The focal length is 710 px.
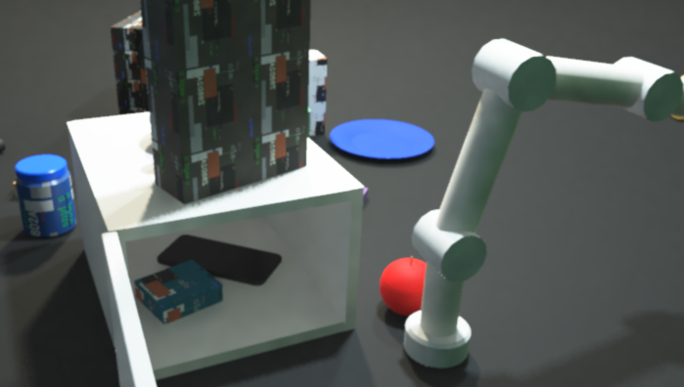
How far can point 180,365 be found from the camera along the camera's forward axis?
0.79m

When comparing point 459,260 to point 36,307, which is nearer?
point 459,260

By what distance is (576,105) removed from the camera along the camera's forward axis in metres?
1.71

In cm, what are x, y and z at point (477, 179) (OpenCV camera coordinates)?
(14.0, -1.5, 74.1)

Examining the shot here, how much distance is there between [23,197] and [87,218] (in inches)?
7.49

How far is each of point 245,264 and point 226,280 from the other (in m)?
0.04

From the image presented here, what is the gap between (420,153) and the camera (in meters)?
1.36

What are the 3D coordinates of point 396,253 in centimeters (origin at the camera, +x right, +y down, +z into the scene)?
(8.1, 8.9, 105.0)

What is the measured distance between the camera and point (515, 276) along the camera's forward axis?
1009mm

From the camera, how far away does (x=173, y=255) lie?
97.5 cm

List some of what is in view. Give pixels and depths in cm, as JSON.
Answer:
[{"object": "box", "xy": [178, 291], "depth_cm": 86.5}, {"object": "phone", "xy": [222, 259], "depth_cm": 97.2}, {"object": "jar", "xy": [45, 195], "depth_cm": 101.2}]

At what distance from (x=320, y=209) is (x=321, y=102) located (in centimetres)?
58.7

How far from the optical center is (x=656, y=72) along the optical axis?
0.79 m

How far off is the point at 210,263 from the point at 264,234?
11.9 centimetres

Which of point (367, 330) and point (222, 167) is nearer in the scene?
point (222, 167)

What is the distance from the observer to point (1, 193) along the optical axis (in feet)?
3.84

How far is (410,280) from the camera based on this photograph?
87.6 cm
